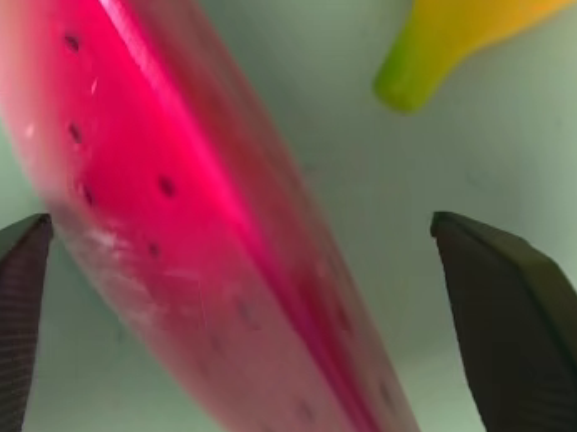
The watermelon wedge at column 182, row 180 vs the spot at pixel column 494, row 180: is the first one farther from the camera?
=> no
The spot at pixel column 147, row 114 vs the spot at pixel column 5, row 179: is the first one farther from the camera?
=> no
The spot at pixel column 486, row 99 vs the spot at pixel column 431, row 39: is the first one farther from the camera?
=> yes
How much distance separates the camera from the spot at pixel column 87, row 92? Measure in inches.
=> 4.2 inches
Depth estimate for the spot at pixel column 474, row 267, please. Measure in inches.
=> 4.6 inches
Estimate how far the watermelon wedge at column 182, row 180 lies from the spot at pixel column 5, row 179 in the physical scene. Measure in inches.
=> 2.2 inches
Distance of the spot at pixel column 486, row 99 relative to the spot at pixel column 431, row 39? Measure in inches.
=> 1.3 inches
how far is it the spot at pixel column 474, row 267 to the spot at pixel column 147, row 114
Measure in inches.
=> 2.4 inches
